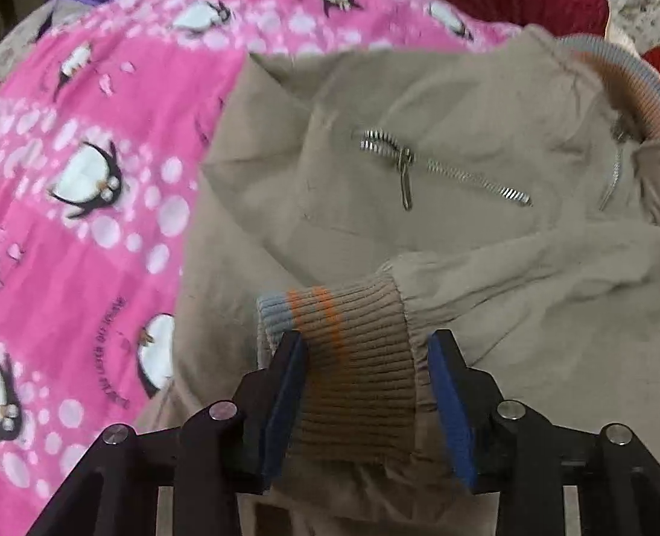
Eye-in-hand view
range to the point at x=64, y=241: 16 cm.
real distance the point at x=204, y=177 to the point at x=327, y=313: 10 cm.
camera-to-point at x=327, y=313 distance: 12 cm.
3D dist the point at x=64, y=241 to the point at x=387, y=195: 17 cm.
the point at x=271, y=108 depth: 17 cm.
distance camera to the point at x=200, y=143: 19 cm.
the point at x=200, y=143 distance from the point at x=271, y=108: 5 cm.
